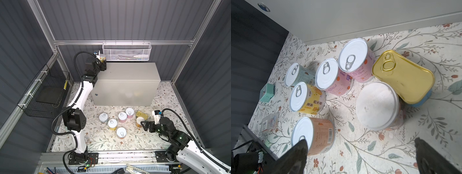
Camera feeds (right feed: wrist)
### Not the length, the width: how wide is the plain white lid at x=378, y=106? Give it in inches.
About 2.5 inches.

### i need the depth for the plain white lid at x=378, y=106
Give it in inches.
About 6.0 inches.

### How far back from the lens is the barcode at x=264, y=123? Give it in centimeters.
About 40.5 centimeters.

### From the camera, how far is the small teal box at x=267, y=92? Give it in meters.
About 0.482 meters.

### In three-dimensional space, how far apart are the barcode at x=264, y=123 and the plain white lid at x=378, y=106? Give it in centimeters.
About 47.2 centimeters.

